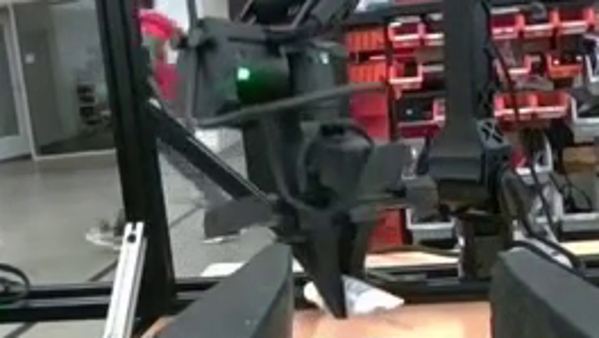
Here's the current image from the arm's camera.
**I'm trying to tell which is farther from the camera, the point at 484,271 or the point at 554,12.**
point at 554,12

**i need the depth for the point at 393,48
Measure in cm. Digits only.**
236.4

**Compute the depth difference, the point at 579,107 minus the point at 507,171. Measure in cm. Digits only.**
152.2

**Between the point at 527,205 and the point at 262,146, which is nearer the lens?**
point at 262,146

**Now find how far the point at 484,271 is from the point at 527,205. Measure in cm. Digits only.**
7.8

